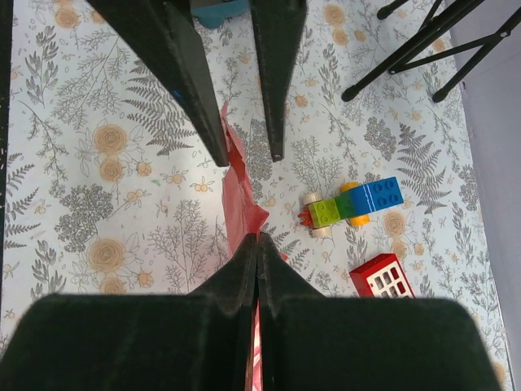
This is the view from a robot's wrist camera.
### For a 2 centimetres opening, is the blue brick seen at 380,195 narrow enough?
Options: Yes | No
No

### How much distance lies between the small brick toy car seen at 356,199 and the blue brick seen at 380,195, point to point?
3 centimetres.

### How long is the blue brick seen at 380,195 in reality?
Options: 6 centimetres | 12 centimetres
6 centimetres

